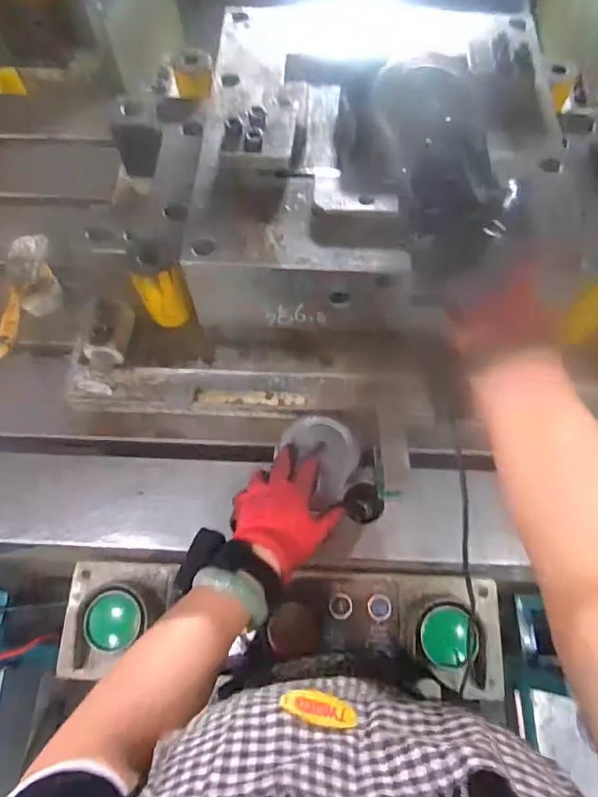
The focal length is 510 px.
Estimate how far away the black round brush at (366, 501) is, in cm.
66.9
